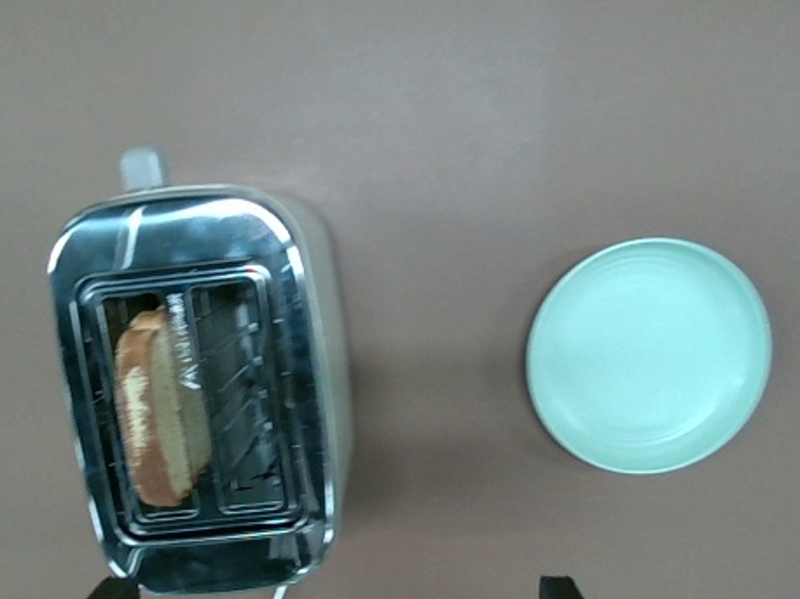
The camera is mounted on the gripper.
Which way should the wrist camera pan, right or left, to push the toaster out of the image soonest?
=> Right
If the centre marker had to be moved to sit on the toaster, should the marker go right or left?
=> Left
